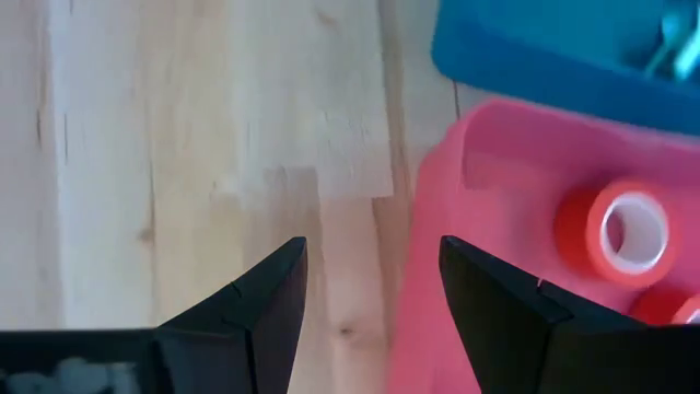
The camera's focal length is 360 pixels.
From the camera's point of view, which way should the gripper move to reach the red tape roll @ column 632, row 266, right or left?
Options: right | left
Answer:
right
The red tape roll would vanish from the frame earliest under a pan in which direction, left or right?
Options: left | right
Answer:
left
